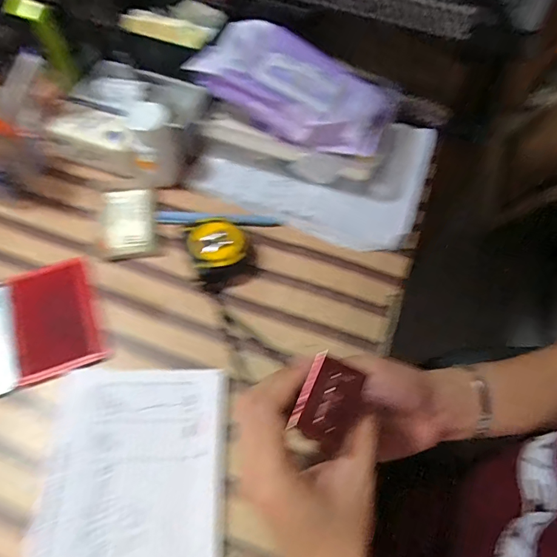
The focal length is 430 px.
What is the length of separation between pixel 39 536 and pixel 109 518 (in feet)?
0.18

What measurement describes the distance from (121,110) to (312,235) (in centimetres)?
27.1

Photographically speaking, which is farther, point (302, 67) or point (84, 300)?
point (302, 67)

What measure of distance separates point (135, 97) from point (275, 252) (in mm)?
258

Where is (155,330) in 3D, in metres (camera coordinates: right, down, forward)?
(-0.124, 0.052, 0.429)

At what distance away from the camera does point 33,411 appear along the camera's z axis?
38.6cm

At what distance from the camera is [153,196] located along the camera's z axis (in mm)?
506

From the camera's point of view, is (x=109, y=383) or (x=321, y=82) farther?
(x=321, y=82)

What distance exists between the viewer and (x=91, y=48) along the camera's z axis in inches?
20.34

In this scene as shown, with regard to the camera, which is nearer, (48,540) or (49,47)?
(48,540)

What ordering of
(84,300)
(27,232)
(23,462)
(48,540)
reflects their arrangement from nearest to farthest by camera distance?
1. (48,540)
2. (23,462)
3. (84,300)
4. (27,232)

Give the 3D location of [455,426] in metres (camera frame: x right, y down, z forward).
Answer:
(0.139, 0.116, 0.335)

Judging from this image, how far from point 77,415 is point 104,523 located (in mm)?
92

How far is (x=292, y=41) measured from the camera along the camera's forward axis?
0.50 metres

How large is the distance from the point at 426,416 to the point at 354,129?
30.7 cm

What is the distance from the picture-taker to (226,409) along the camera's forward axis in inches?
15.24

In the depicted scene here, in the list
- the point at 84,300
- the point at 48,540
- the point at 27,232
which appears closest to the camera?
the point at 48,540

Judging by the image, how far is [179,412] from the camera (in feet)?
1.24

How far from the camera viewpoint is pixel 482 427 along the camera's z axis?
351 millimetres

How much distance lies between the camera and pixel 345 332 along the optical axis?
0.43m

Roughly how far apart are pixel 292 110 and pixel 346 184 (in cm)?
10.6

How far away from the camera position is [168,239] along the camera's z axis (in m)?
0.48

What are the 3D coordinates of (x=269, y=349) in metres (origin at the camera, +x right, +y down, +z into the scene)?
(-0.009, 0.071, 0.425)
